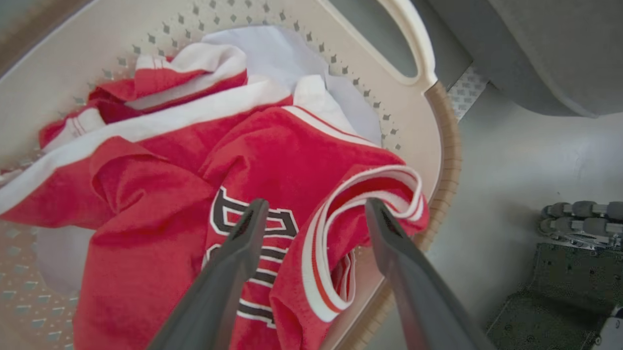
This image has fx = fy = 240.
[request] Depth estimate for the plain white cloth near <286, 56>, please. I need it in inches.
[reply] Around 8.0 inches.
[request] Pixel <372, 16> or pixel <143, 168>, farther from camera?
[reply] Pixel <372, 16>.
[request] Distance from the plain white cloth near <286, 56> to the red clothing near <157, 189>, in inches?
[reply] Around 5.7 inches.
